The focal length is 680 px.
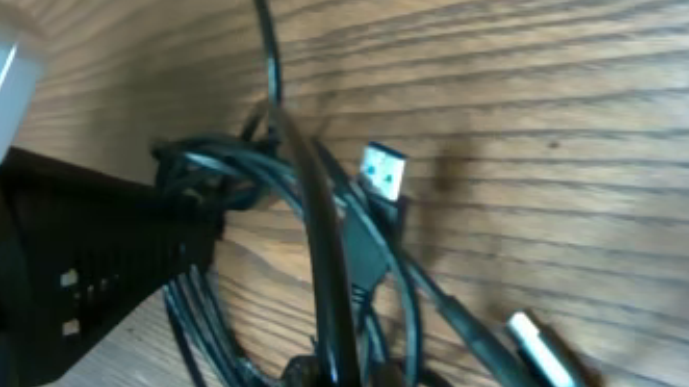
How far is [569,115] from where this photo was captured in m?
0.181

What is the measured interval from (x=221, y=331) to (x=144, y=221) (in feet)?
0.197

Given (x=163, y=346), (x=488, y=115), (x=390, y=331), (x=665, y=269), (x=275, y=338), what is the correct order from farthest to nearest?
(x=163, y=346) > (x=275, y=338) > (x=390, y=331) > (x=488, y=115) > (x=665, y=269)

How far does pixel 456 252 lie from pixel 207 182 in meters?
0.108

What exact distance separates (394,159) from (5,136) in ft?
0.386

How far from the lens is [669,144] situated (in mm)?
165

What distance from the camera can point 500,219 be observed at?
0.645 ft

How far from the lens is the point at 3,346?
203 millimetres

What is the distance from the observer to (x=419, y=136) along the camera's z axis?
0.697 feet

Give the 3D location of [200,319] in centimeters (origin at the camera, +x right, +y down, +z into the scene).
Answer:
(-5.9, 5.1, 28.4)

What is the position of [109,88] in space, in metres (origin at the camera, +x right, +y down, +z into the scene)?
(-0.113, -0.051, 0.325)

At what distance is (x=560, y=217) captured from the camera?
185mm

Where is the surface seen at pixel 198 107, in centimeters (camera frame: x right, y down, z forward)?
(-6.1, -3.7, 28.3)

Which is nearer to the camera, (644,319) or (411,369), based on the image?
(644,319)

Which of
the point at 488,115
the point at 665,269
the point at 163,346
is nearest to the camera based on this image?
the point at 665,269

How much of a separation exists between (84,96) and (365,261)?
0.201m

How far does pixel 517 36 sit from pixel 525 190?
4.4cm

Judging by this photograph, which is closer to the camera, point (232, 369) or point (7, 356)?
point (7, 356)

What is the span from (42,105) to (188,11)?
5.28 inches

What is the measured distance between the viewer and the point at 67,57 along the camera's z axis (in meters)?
0.350

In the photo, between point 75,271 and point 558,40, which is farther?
point 75,271

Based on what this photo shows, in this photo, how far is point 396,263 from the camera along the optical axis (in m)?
0.205

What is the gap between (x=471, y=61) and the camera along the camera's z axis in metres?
0.198
